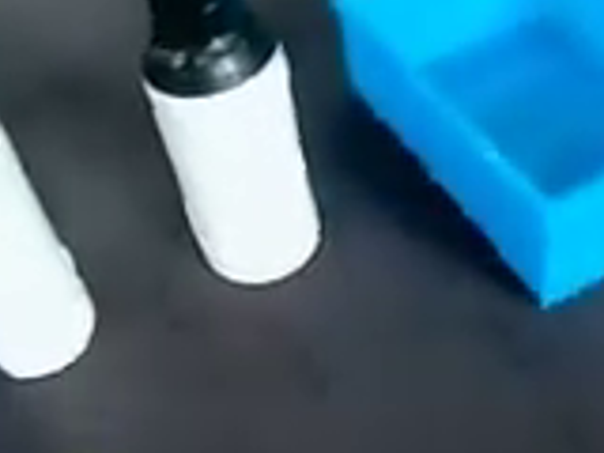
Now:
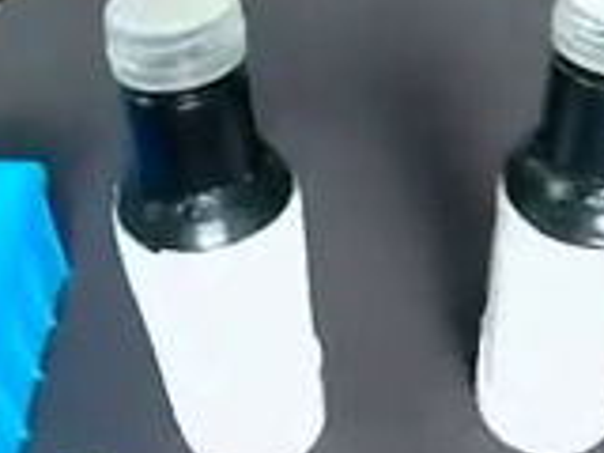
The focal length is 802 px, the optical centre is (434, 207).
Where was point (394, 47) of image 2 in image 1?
[87, 20]
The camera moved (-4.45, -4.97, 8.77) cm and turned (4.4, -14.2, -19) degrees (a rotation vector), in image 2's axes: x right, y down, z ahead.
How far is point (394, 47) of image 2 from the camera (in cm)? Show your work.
Match in image 1: (87, 20)
Lens distortion: too large to triangulate
Depth ~ 58.7 cm
